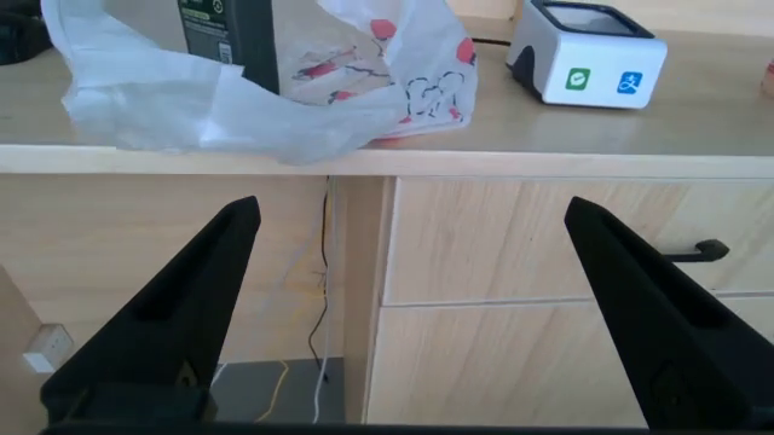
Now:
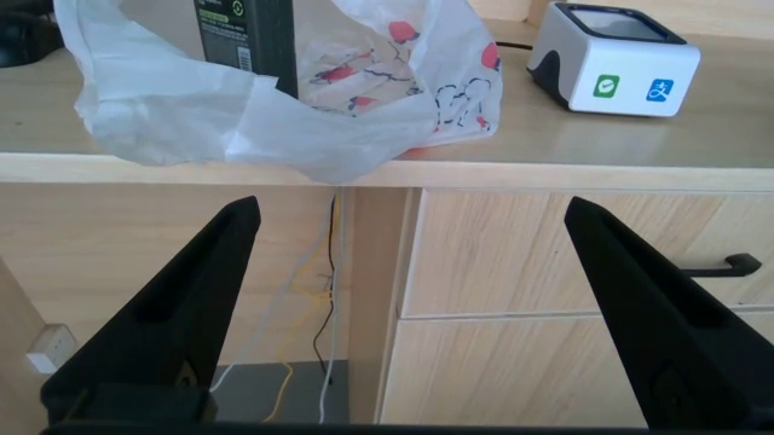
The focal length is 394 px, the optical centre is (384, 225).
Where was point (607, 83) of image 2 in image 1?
[578, 76]
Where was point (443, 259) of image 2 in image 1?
[421, 246]
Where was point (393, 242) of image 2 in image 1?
[374, 232]
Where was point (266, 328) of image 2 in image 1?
[261, 325]
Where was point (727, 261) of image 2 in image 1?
[697, 247]
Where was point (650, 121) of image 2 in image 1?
[621, 112]
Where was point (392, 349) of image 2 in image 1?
[376, 337]
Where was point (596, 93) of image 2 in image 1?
[568, 86]
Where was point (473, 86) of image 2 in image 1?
[446, 79]
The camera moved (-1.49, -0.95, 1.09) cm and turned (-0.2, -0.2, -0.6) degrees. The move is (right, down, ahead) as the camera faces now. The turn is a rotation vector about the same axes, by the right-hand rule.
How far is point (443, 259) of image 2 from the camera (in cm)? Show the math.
Match in image 1: (421, 246)
Lens distortion: small
With the camera's turn undone = (421, 246) rotated by (0.2, 0.2, 0.6) degrees = (422, 245)
Disparity in x = 422 - 443 = -21 px
Pixels from centre = 422 - 384 = 38 px
Depth = (focal length · move right - pixels from centre · move ahead) / disparity = (394 · (-1.49) - 38 · 1.09) / (-21) = (-587.06 - 41.42) / (-21) = -628.48 / (-21) = 29.9 cm
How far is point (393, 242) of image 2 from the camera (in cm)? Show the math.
Match in image 1: (374, 232)
Lens distortion: small
With the camera's turn undone = (374, 232) rotated by (0.2, 0.2, 0.6) degrees = (375, 231)
Disparity in x = 375 - 393 = -18 px
Pixels from centre = 375 - 384 = -9 px
Depth = (focal length · move right - pixels from centre · move ahead) / disparity = (394 · (-1.49) - (-9) · 1.09) / (-18) = (-587.06 - (-9.81)) / (-18) = -577.25 / (-18) = 32.1 cm
